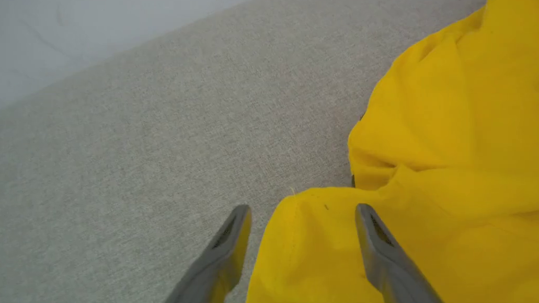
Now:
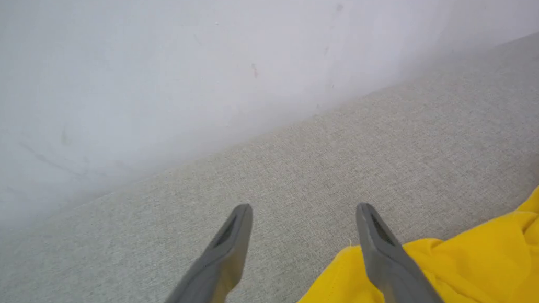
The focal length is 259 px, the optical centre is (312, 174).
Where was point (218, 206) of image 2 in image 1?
[197, 50]
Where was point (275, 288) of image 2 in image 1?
[243, 91]
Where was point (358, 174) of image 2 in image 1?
[317, 22]
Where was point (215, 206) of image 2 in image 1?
[195, 51]
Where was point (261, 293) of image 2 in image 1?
[231, 95]
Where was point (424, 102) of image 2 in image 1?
out of view
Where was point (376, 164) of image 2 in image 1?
[334, 14]
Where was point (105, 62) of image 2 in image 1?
out of view
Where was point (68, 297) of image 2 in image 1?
[81, 115]
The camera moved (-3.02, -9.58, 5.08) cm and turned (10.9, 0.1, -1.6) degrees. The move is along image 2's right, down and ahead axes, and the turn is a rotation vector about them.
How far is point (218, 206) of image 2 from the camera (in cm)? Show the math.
Same point in image 1: (197, 50)
Lens distortion: small
Corrected for the turn = (197, 50) rotated by (-10.9, -0.1, 1.6) degrees = (207, 103)
Parallax in y = 103 - 206 = -103 px
Pixels from centre = 103 - 174 = -71 px
Depth = (focal length * move down - pixels from centre * move ahead) / parallax = (259 * (-9.58) - (-71) * 5.08) / (-103) = (-2481.22 - (-360.68)) / (-103) = -2120.54 / (-103) = 20.6 cm
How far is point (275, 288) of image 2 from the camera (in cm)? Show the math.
Same point in image 1: (243, 91)
Lens distortion: small
Corrected for the turn = (243, 91) rotated by (-10.9, -0.1, 1.6) degrees = (247, 141)
Parallax in y = 141 - 288 = -147 px
Pixels from centre = 141 - 174 = -33 px
Depth = (focal length * move down - pixels from centre * move ahead) / parallax = (259 * (-9.58) - (-33) * 5.08) / (-147) = (-2481.22 - (-167.64)) / (-147) = -2313.58 / (-147) = 15.7 cm
